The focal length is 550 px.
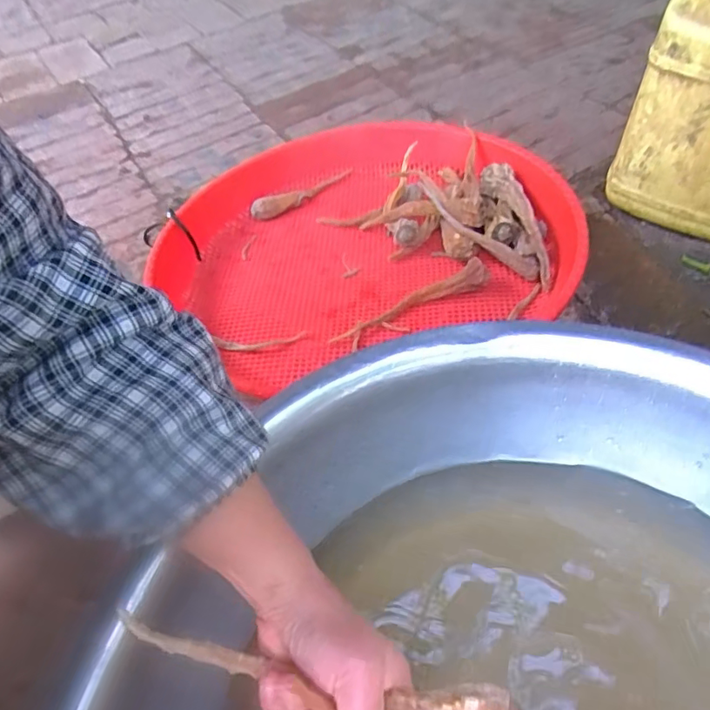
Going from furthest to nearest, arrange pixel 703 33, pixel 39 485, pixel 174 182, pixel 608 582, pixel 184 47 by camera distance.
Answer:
pixel 184 47 → pixel 174 182 → pixel 703 33 → pixel 608 582 → pixel 39 485

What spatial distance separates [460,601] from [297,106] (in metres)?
0.908

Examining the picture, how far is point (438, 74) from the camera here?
1.004 m

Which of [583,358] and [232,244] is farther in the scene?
[232,244]

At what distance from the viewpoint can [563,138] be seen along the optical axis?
823mm

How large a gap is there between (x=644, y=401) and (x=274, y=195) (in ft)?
1.935

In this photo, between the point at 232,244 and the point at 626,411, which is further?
the point at 232,244

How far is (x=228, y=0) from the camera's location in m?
1.422

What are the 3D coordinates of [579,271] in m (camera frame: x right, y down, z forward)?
(0.233, -0.087, 0.556)

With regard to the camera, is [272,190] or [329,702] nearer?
[329,702]

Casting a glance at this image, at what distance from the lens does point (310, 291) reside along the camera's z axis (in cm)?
67.2

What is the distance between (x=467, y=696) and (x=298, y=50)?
1264 mm

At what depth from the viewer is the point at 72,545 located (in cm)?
50.2

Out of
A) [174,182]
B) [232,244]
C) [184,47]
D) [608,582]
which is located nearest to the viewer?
[608,582]

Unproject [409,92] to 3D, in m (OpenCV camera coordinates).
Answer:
(0.101, -0.482, 1.007)

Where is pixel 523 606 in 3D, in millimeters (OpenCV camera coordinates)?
(125, 186, 398)

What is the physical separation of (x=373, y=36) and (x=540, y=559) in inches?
45.42

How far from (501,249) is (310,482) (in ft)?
1.198

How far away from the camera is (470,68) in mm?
1013

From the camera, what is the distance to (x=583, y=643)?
0.378m

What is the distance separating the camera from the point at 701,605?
0.376 m

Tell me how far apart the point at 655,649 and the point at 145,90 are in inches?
49.46

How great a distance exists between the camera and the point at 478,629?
39.8cm
